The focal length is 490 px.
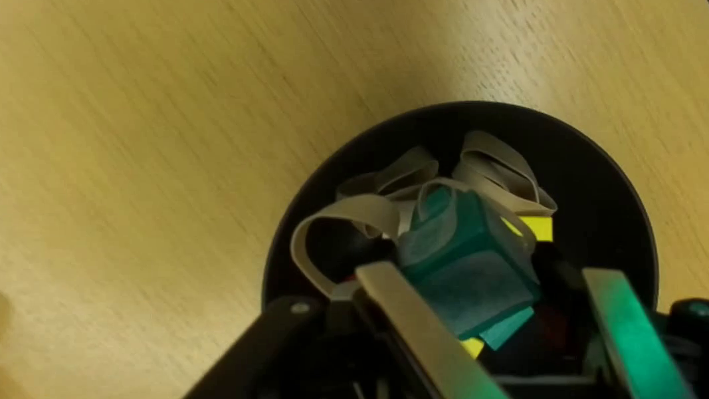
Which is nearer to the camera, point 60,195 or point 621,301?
point 621,301

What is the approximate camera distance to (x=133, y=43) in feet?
0.840

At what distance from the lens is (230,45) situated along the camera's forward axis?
0.256m

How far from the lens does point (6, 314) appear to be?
0.280 m

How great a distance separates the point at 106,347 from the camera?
0.927 feet

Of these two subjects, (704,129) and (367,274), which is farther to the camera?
(704,129)

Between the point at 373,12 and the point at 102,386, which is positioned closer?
the point at 373,12

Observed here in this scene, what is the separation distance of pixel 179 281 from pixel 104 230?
0.158ft

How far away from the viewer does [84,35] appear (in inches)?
10.07

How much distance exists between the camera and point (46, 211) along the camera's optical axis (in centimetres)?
27.1

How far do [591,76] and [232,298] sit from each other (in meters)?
0.231

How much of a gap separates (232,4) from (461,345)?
22.0 cm

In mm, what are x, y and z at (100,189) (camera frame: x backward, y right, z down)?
(-268, -136, -5)

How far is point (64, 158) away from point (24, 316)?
93 millimetres

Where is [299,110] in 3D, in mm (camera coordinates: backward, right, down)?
(-260, -29, -47)

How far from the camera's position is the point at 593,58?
0.835 feet

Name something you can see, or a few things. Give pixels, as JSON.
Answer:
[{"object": "pale band", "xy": [361, 207]}]

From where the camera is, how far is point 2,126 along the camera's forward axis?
10.38 inches
